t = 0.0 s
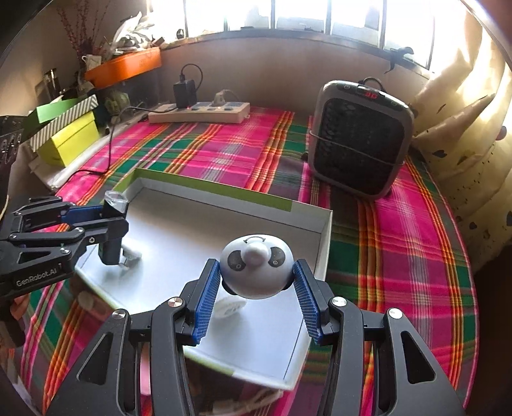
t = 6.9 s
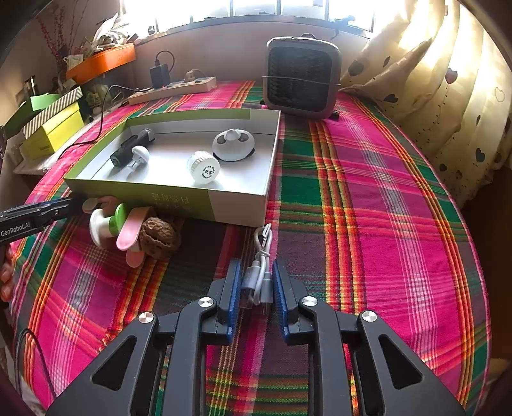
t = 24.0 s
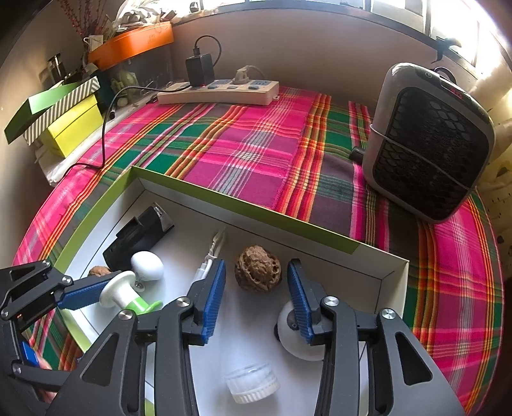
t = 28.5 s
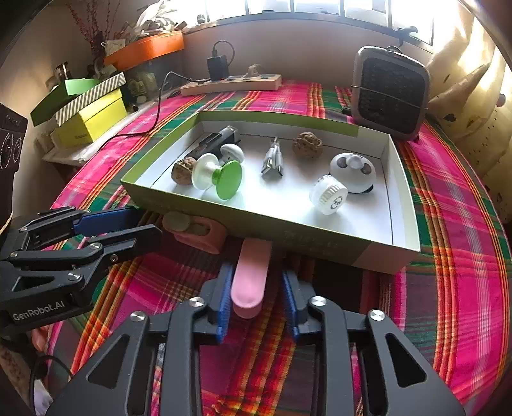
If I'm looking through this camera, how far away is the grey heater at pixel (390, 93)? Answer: 18.1 cm.
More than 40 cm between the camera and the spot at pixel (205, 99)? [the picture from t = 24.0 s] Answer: No.
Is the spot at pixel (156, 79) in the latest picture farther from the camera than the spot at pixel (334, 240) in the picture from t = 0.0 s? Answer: Yes.
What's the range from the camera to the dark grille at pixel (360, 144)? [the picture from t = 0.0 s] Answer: 18.1 cm.
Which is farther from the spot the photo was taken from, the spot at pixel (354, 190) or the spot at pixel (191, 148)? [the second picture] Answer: The spot at pixel (191, 148).
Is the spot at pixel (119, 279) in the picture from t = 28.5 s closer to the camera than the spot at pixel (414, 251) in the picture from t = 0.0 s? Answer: Yes.
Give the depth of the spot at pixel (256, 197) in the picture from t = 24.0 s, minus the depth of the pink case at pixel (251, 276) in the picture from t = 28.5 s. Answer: 6.6 cm.
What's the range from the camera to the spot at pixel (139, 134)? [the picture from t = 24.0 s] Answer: 27.4 cm.
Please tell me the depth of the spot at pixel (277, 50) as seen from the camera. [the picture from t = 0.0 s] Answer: 36.4 cm.
